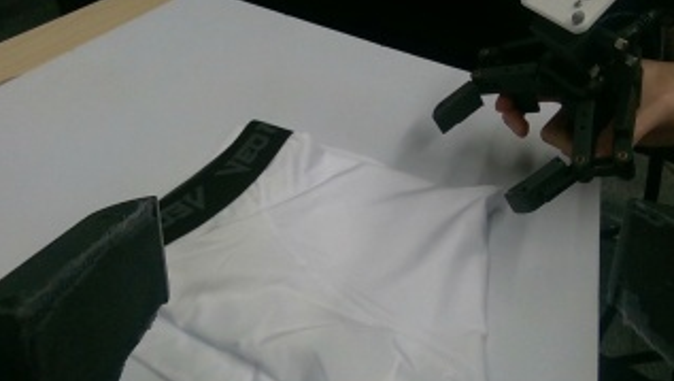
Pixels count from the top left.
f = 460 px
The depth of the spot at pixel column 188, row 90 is 43 centimeters.
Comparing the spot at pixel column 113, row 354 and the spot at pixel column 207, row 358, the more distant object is the spot at pixel column 207, row 358.
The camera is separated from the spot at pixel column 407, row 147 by 40 centimeters.
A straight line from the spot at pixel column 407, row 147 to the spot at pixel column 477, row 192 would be 8 centimeters long.
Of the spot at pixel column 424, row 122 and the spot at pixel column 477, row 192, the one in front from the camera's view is the spot at pixel column 477, row 192.
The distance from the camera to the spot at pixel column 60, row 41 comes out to 50 centimeters.
